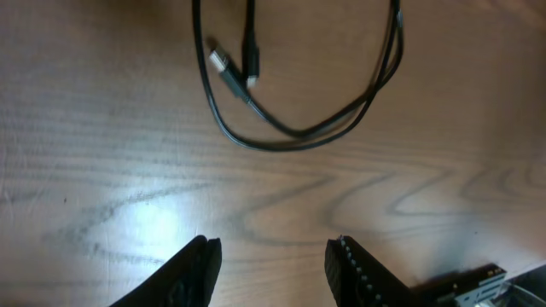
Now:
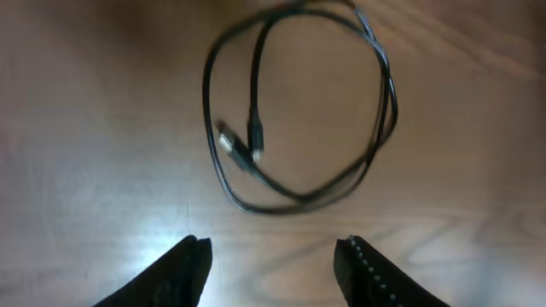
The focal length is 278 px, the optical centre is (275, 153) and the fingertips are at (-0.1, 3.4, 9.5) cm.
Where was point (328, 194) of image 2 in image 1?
[325, 132]
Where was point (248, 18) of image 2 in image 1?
out of view
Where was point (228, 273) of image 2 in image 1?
[218, 207]
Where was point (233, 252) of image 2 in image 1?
[224, 187]
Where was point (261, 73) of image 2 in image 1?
out of view
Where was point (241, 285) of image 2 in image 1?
[230, 220]
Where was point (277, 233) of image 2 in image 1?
[270, 169]
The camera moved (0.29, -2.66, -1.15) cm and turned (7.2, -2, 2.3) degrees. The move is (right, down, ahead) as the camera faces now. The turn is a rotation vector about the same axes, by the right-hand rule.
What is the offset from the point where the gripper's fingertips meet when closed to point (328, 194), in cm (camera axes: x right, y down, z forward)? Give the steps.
In image 1: (325, 132)
Lens distortion: small
Without the rotation = (325, 132) rotated by (-7.2, 2, -2.3) degrees = (335, 165)
Parallax in y = 165 - 194 = -29 px
Pixels from centre = 165 - 153 = 12 px
Depth = (focal length * move down - pixels from centre * move ahead) / parallax = (278 * (-2.66) - 12 * (-1.15)) / (-29) = (-739.48 - (-13.8)) / (-29) = -725.68 / (-29) = 25.0 cm
Right of the camera = (x - centre x) * depth / focal length = (328 - 275) * 25.0 / 278 = 4.8 cm
Down from the camera = (y - centre y) * depth / focal length = (194 - 153) * 25.0 / 278 = 3.7 cm
From the fingertips = (right, down, depth) - fingertips = (4.8, 3.7, 25.0) - (-0.1, 3.4, 9.5) = (4.9, 0.3, 15.5) cm
Between the fingers? no
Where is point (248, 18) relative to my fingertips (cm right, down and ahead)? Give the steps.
In image 1: out of view, so can't triangulate
Depth: about 19.3 cm
Right of the camera = (x - centre x) * depth / focal length = (248 - 275) * 19.3 / 278 = -1.9 cm
Down from the camera = (y - centre y) * depth / focal length = (18 - 153) * 19.3 / 278 = -9.4 cm
From the fingertips = (right, down, depth) - fingertips = (-1.9, -9.4, 19.3) - (-0.1, 3.4, 9.5) = (-1.8, -12.8, 9.8) cm
Between the fingers? no
